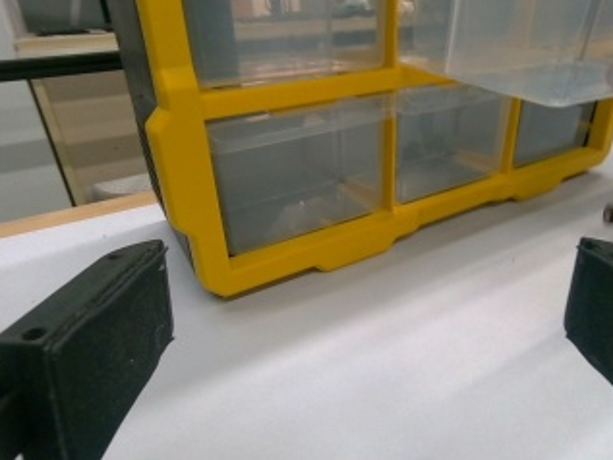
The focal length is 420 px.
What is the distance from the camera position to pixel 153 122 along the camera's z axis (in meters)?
0.201

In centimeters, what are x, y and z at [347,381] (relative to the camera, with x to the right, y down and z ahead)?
(2.0, 7.3, 20.0)

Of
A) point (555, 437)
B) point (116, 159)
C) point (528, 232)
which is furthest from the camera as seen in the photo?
point (116, 159)

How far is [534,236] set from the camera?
0.301m

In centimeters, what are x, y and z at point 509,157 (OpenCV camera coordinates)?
(16.6, -5.9, 33.6)

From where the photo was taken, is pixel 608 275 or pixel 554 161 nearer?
pixel 608 275

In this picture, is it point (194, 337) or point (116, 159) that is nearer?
point (194, 337)

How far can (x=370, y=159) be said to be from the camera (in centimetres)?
27.5

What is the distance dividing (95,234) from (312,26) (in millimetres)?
246

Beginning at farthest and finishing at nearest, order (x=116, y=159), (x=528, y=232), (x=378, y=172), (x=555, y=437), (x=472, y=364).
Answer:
(x=116, y=159)
(x=528, y=232)
(x=378, y=172)
(x=472, y=364)
(x=555, y=437)

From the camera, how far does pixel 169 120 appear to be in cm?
19.7

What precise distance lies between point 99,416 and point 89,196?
1.410m

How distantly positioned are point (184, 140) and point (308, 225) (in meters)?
0.102

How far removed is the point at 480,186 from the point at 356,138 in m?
0.129

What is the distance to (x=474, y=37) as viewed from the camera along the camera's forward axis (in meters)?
0.208

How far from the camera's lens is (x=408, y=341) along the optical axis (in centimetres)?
22.0

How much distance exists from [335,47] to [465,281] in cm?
16.1

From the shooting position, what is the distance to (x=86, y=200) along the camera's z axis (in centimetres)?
132.3

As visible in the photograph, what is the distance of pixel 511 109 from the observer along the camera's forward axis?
1.051 feet

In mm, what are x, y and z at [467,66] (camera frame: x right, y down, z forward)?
(83, -85, 213)

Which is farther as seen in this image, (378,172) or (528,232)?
(528,232)

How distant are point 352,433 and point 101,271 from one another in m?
0.138

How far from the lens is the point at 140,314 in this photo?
3.14 inches
